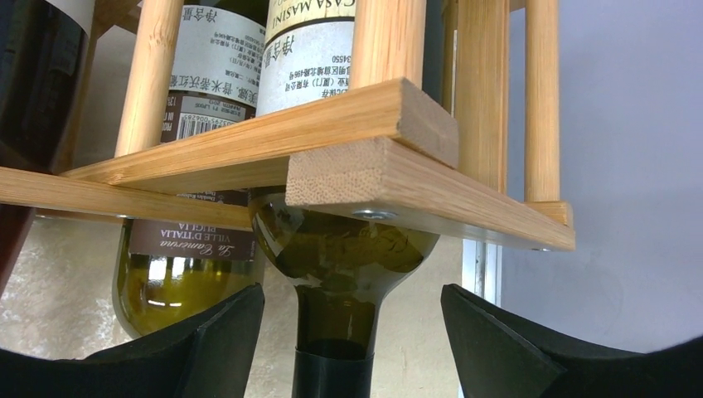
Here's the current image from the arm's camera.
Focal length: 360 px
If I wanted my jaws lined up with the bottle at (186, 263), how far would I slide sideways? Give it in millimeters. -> left 76
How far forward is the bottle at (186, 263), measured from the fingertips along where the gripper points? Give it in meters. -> 0.021
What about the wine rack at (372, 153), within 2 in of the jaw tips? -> No.
